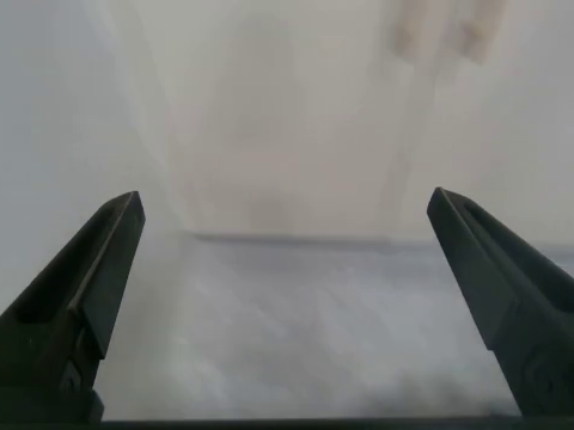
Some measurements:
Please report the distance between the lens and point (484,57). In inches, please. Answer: 20.4 inches from the camera.
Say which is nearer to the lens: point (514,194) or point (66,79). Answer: Going with point (66,79).
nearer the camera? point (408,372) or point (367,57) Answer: Point (367,57) is closest.
